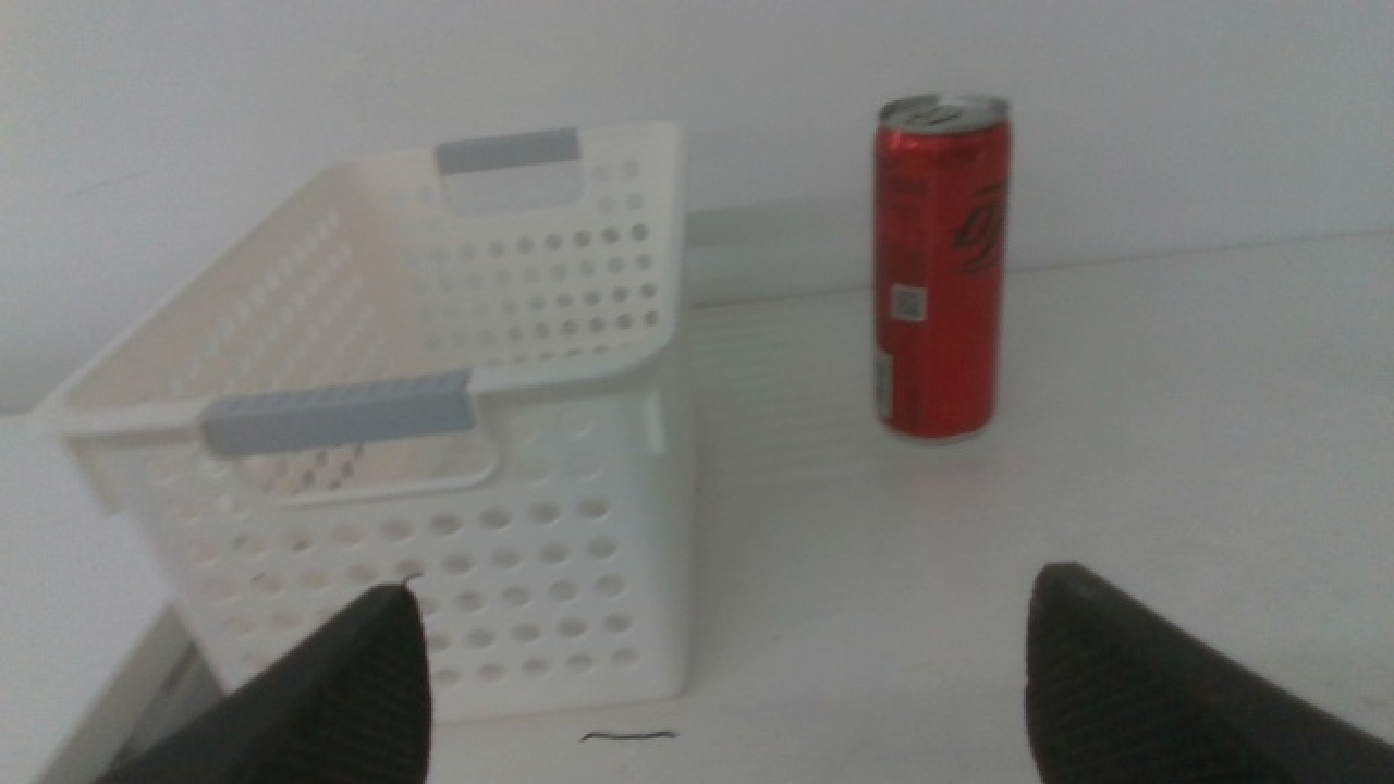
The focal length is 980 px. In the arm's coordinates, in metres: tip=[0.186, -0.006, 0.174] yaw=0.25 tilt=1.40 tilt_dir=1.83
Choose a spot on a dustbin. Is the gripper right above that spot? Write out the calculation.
Dustbin: at (545, 501)
Spot straight below the gripper: below the image
Gap right in the image ≈ -0.051 m
Gap up in the image ≈ 0.132 m
Image right, in the arm's axes = (cos(yaw), sin(yaw)) = (cos(0.25), sin(0.25)) = (0.969, 0.247)
Image up, in the arm's axes = (-sin(yaw), cos(yaw)) = (-0.247, 0.969)
Move = gap right × image right + gap up × image up = -0.051 × (0.969, 0.247) + 0.132 × (-0.247, 0.969) = (-0.082, 0.115) m
New position = tip + move = (0.186, -0.006) + (-0.082, 0.115) = (0.104, 0.109) m
Distance to move = √((-0.082)² + 0.115²) = 0.141 m
Lined up (within 0.02 m)? 0.141 ≥ 0.02, so no
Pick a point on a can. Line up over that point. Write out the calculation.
Can: at (942, 266)
Spot straight below the gripper: below the image
Gap right in the image ≈ 0.093 m
Gap up in the image ≈ 0.291 m
Image right, in the arm's axes = (cos(yaw), sin(yaw)) = (cos(0.25), sin(0.25)) = (0.969, 0.247)
Image up, in the arm's axes = (-sin(yaw), cos(yaw)) = (-0.247, 0.969)
Move = gap right × image right + gap up × image up = 0.093 × (0.969, 0.247) + 0.291 × (-0.247, 0.969) = (0.018, 0.305) m
New position = tip + move = (0.186, -0.006) + (0.018, 0.305) = (0.204, 0.299) m
Distance to move = √(0.018² + 0.305²) = 0.306 m
Already lined up (within 0.02 m)? 0.306 ≥ 0.02, so no
